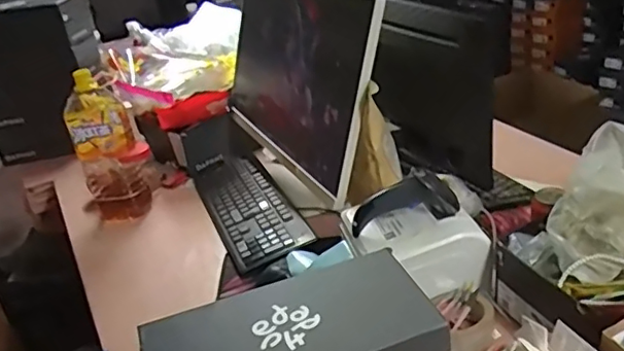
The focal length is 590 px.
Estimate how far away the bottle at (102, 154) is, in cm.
119.9
